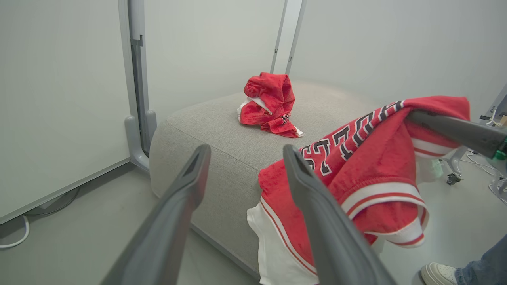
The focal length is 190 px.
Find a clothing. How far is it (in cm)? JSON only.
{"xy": [264, 110], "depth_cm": 42.9}
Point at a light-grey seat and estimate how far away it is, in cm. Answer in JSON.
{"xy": [204, 124], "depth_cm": 45.2}
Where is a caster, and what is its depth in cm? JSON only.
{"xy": [453, 179], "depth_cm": 108.2}
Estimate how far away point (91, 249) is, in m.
0.483
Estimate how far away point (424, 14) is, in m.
0.925
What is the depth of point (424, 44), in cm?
96.7
